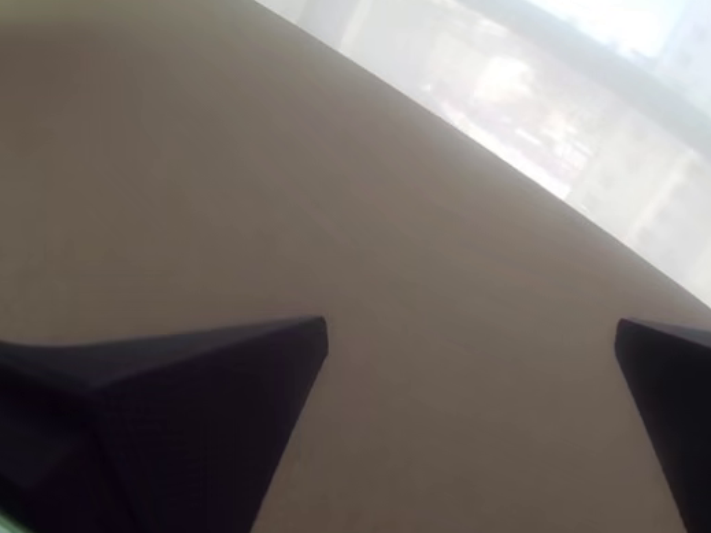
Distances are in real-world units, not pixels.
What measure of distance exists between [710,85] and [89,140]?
0.751 meters

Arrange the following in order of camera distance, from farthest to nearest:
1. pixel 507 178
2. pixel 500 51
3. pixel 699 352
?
pixel 500 51
pixel 507 178
pixel 699 352

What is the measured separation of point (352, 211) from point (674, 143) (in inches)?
21.72

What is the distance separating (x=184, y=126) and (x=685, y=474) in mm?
354

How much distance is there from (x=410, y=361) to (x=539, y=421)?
78mm

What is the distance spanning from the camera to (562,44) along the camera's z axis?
0.630 meters

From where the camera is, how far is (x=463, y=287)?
305 millimetres

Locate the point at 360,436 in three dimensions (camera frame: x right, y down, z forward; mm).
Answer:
(-1, 75, 200)

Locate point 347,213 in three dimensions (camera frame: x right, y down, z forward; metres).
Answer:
(-0.006, -0.036, 0.323)

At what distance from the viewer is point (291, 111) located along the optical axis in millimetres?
407

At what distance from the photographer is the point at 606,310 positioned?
1.112 feet

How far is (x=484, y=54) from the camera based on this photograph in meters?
0.719

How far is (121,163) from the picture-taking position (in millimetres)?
274

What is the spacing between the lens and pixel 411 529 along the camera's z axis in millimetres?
171

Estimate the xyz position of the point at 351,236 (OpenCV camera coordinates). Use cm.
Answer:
(-0.3, -1.9, 30.5)

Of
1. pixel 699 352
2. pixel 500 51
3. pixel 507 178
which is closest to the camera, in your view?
pixel 699 352

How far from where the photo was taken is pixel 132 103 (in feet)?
1.070

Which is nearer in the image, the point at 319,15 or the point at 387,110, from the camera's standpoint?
the point at 387,110

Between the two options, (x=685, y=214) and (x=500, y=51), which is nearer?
(x=685, y=214)

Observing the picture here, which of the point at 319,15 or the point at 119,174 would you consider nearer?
the point at 119,174

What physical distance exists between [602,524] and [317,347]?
18.6 centimetres

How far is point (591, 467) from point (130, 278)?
25.5 cm

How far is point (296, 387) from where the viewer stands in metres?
0.099
